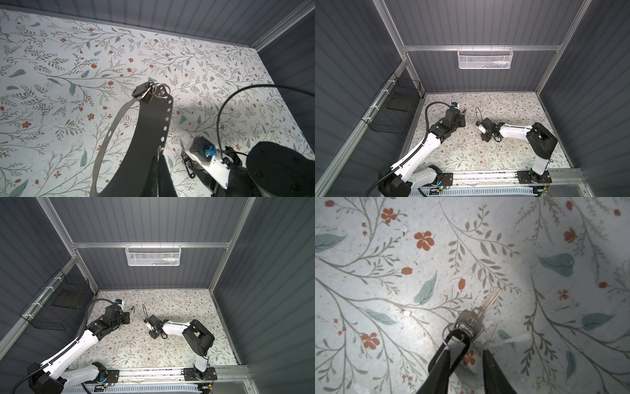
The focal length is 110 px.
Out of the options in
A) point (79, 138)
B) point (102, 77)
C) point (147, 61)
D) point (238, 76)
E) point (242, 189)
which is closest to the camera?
point (242, 189)

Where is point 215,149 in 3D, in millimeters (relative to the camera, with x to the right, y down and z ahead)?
(107, 89, 205)

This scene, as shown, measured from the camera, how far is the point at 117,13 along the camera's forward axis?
1.425 ft

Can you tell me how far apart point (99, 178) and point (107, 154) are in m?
0.047

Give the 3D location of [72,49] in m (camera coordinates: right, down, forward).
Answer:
(-0.267, -0.143, 0.346)

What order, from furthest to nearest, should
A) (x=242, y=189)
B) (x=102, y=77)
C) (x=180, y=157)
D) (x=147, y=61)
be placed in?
(x=147, y=61), (x=102, y=77), (x=180, y=157), (x=242, y=189)

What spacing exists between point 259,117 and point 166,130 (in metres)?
0.523

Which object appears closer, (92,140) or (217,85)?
(92,140)

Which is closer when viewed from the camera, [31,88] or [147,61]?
[31,88]

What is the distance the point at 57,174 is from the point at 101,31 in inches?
16.32

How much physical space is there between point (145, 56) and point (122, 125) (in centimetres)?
24.5

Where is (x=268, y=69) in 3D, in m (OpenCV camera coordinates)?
(0.636, -0.157, 0.630)

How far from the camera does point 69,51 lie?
34.0 centimetres

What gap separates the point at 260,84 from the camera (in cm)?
52.9

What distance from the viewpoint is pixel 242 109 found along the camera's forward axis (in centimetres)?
43.9

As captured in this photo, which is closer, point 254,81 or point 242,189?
point 242,189

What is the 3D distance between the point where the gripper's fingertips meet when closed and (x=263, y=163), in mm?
152

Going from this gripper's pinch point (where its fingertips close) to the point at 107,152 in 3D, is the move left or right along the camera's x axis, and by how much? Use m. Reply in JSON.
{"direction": "left", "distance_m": 0.122}

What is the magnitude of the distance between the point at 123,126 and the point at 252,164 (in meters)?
0.269

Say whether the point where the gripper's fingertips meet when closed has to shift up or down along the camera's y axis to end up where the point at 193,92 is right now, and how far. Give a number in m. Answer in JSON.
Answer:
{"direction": "up", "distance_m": 0.070}

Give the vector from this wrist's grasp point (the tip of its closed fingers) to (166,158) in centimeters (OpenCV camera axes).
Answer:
(2.4, 10.2, 20.5)

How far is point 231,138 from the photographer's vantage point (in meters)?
0.376

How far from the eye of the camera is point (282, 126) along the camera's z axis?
0.460 metres

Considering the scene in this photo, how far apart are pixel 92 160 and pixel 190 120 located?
286 mm

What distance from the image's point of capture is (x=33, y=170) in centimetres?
22.5

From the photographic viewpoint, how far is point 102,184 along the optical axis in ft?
0.801

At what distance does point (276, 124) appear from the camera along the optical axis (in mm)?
457
